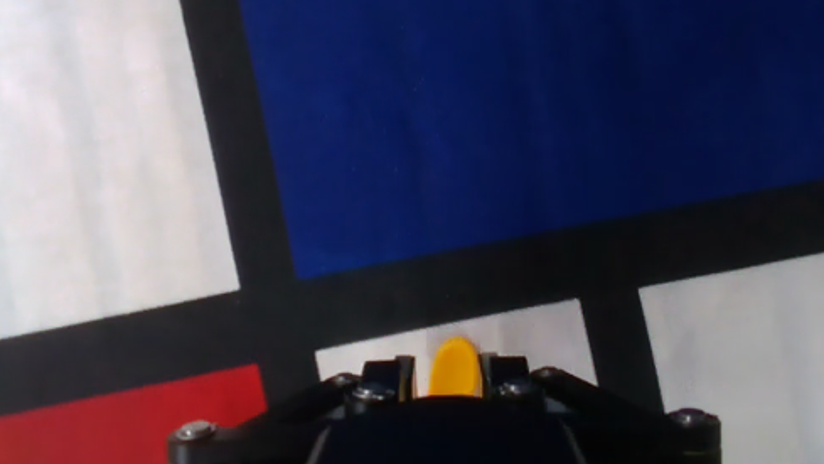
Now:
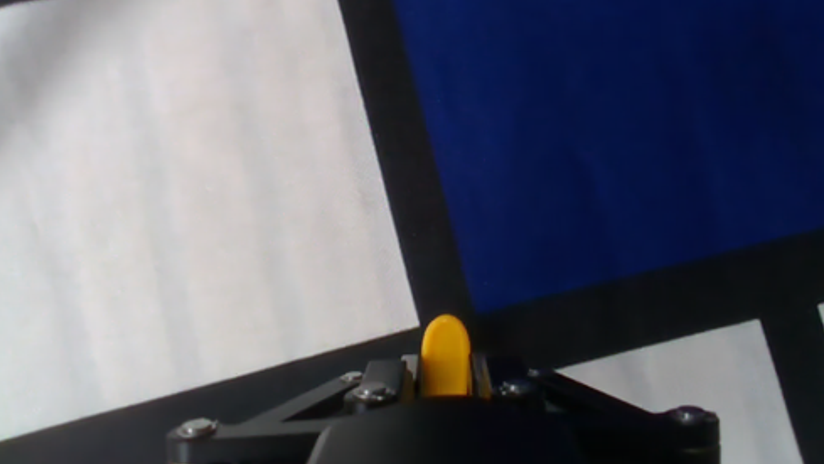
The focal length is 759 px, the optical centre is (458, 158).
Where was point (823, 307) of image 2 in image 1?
[643, 292]
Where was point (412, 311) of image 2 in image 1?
[232, 275]
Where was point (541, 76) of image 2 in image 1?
[381, 38]
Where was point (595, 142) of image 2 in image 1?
[432, 111]
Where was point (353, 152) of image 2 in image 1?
[178, 106]
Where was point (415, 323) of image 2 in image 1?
[235, 286]
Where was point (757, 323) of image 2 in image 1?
[576, 302]
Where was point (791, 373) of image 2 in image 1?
[606, 354]
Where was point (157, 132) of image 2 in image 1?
out of view
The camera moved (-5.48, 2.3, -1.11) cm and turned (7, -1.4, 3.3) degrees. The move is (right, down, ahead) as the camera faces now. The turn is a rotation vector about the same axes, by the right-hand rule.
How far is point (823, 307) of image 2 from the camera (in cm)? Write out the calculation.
Same point in image 1: (643, 292)
Lens distortion: small
Without the rotation = (643, 292) rotated by (-7, 1.4, -3.3) degrees = (679, 379)
Disparity in x = 679 - 823 = -144 px
Pixels from centre = 679 - 458 = 221 px
Depth = (focal length * move right - pixels from centre * move ahead) / disparity = (759 * (-5.48) - 221 * (-1.11)) / (-144) = (-4159.32 - (-245.31)) / (-144) = -3914.01 / (-144) = 27.2 cm
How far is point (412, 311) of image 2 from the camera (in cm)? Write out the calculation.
Same point in image 1: (232, 275)
Lens distortion: small
Without the rotation = (232, 275) rotated by (-7, 1.4, -3.3) degrees = (256, 384)
Disparity in x = 256 - 412 = -156 px
Pixels from centre = 256 - 458 = -202 px
Depth = (focal length * move right - pixels from centre * move ahead) / disparity = (759 * (-5.48) - (-202) * (-1.11)) / (-156) = (-4159.32 - 224.22) / (-156) = -4383.54 / (-156) = 28.1 cm
